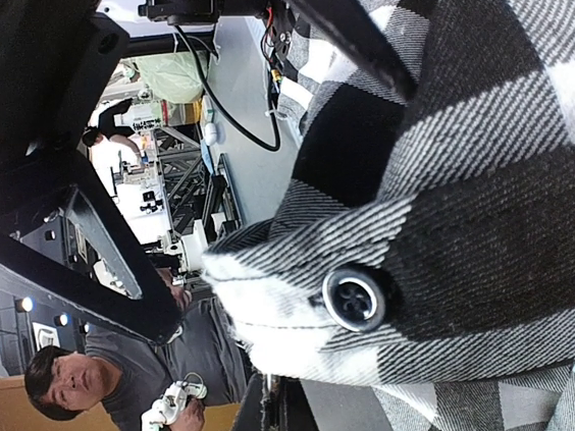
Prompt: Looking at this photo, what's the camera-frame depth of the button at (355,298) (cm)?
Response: 5.8 centimeters or so.

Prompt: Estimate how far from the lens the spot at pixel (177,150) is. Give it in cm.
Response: Roughly 353.2 centimeters from the viewpoint.

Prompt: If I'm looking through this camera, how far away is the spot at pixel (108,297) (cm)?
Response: The spot at pixel (108,297) sits about 8.5 centimeters away.

